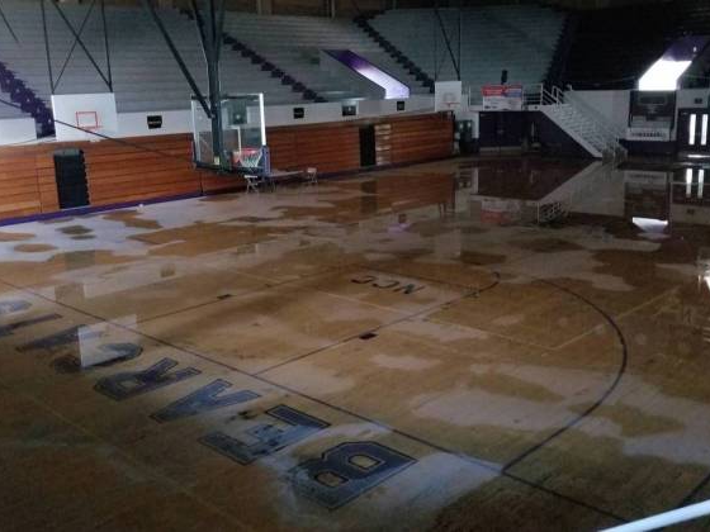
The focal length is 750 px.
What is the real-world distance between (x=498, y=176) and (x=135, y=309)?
1218cm

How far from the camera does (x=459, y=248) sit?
431 inches

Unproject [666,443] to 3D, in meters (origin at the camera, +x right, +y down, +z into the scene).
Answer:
(2.09, 1.19, 5.02)

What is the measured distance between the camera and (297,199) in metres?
16.1

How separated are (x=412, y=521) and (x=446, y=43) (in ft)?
74.7

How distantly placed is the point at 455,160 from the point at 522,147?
114 inches

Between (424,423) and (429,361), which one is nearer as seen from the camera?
(424,423)

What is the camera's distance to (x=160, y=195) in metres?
16.4

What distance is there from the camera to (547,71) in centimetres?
2566

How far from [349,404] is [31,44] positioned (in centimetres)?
1733

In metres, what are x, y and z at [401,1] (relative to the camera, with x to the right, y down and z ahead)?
(1.87, -10.70, 30.18)

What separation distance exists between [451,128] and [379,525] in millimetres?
20581

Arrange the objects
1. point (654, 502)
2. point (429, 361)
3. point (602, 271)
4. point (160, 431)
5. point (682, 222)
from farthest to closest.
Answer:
point (682, 222) → point (602, 271) → point (429, 361) → point (160, 431) → point (654, 502)

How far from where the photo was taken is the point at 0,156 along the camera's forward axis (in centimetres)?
1394

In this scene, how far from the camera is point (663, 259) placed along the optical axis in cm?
996

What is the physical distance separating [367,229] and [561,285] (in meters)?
4.37

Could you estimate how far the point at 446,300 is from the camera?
8.38 m

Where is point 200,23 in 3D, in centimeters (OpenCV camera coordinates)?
(-238, -375, 1148)

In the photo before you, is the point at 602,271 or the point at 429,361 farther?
the point at 602,271

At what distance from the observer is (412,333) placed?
734 centimetres

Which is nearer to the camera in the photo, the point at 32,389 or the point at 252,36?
the point at 32,389

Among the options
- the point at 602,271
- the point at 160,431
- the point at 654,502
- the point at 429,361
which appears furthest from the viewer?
the point at 602,271

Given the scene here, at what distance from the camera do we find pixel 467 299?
8388 mm
